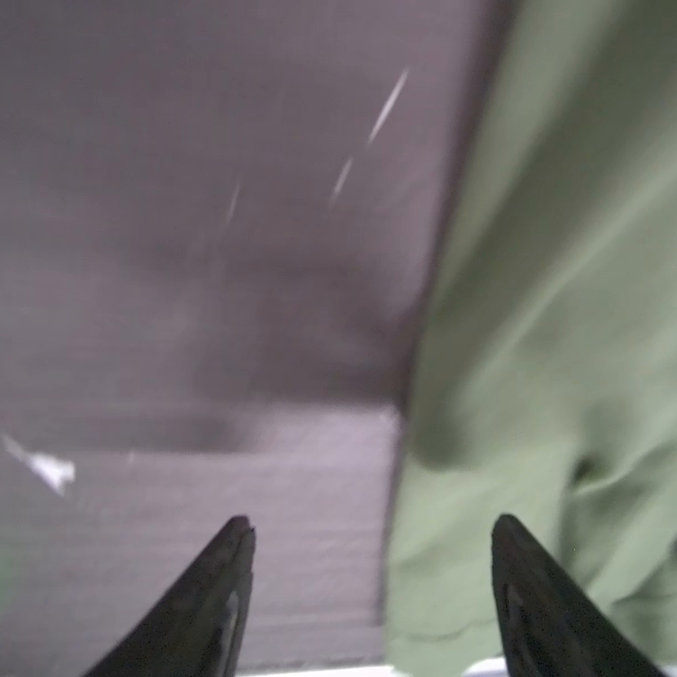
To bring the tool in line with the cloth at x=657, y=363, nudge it right.
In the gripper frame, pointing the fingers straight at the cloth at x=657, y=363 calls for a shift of 3.2 in right and 1.3 in up.
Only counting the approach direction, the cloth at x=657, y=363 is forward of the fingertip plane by 1.0 in.
